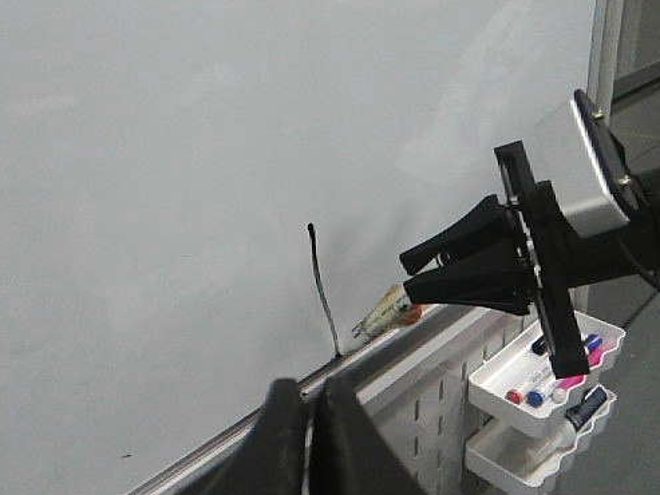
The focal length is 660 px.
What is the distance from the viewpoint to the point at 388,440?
23.16 inches

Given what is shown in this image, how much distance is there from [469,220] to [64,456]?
0.263 m

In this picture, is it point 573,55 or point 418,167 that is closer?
point 418,167

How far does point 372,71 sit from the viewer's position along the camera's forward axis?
441 mm

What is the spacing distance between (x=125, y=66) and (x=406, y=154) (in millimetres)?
241

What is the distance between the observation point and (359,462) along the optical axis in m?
0.084

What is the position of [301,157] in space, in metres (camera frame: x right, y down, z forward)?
(-0.018, -0.056, 0.410)

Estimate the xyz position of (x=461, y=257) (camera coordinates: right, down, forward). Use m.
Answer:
(0.082, 0.006, 0.415)

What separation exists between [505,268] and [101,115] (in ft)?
0.755

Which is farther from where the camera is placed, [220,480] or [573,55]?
[573,55]

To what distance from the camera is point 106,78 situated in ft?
0.991

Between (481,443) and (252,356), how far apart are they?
0.388m

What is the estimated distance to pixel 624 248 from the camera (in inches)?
14.00

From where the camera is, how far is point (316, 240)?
44.0 centimetres

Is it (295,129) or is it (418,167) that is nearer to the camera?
(295,129)

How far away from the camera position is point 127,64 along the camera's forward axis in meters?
0.308

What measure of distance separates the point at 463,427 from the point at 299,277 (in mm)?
348

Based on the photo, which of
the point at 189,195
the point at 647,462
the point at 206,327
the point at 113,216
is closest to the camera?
the point at 113,216

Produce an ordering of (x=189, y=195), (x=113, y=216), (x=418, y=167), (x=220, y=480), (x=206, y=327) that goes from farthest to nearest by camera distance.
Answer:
(x=418, y=167), (x=206, y=327), (x=189, y=195), (x=113, y=216), (x=220, y=480)

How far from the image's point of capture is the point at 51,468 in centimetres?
33.1

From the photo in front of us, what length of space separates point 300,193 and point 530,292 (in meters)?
0.150

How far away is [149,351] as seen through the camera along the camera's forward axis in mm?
357

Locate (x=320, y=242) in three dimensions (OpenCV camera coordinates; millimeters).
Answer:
(-6, -3, 443)
